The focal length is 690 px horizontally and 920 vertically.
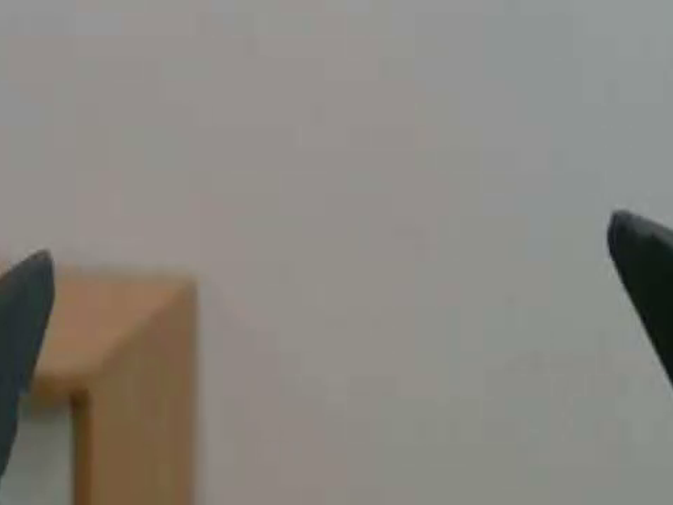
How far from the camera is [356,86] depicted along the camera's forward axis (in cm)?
76.1

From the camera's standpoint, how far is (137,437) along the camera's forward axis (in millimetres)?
563

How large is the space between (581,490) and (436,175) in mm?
312

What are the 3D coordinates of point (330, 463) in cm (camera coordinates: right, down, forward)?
(-0.8, 18.0, 81.2)

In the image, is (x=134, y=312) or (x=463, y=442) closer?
(x=134, y=312)

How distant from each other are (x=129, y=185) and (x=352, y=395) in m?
0.31

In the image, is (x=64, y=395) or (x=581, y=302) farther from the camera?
(x=581, y=302)

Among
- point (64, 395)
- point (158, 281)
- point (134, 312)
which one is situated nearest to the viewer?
point (64, 395)

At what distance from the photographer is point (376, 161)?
0.77 m

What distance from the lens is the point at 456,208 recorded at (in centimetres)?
77.5

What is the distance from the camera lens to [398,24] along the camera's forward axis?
0.75 metres

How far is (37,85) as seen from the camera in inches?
30.26

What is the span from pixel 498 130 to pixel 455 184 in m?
0.06

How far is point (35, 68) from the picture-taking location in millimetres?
767

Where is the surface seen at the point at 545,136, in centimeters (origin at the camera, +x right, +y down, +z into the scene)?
(22.5, -9.7, 76.4)

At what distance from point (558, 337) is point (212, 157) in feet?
1.36

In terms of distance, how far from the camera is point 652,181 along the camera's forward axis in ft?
2.52

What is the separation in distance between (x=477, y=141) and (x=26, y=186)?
1.706 ft

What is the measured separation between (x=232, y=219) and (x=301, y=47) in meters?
0.17

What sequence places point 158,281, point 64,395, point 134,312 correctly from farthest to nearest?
point 158,281, point 134,312, point 64,395

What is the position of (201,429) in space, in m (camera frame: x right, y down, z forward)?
(-0.160, 0.154, 0.810)

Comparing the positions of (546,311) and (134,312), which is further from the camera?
(546,311)

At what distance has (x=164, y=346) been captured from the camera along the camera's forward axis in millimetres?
642
